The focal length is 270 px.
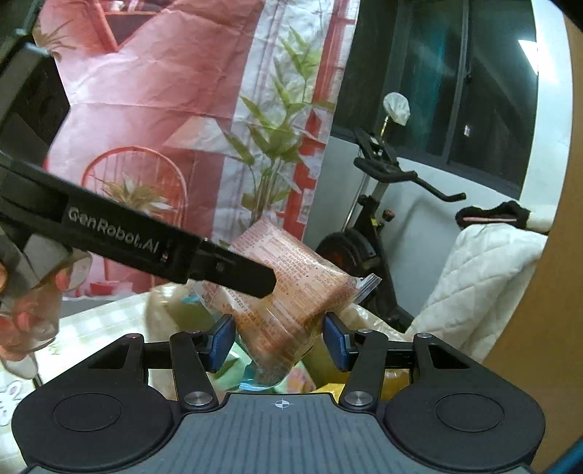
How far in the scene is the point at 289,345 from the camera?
0.427ft

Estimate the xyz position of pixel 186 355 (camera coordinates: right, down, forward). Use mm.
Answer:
(-29, 31, 75)

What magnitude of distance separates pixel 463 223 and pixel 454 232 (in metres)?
0.29

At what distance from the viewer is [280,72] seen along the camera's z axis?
32.82 inches

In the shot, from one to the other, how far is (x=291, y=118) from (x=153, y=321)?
3.041ft

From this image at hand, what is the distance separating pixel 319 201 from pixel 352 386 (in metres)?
1.55

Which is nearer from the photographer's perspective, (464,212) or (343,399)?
(343,399)

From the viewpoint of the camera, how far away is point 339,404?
55mm

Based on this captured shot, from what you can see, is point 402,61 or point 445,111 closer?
point 445,111

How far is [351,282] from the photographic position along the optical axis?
0.14m

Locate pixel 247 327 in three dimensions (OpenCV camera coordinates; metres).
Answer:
(-0.018, 0.039, 0.139)

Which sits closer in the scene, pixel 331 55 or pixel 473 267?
pixel 473 267

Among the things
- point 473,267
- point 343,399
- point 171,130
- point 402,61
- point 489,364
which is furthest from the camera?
point 402,61

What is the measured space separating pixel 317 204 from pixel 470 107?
1.08 m

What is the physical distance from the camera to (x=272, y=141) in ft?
3.12

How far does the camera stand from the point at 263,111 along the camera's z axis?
887 mm

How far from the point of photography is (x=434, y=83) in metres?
1.28

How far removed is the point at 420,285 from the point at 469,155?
727 mm

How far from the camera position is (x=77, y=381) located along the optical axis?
5.1 centimetres

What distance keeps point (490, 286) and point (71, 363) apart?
893mm

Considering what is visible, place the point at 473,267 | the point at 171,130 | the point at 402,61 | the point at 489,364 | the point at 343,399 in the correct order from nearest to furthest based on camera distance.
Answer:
the point at 343,399 → the point at 489,364 → the point at 473,267 → the point at 171,130 → the point at 402,61

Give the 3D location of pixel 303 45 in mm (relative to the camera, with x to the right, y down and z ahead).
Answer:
(83, -792, 810)

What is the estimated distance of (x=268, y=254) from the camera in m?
0.16
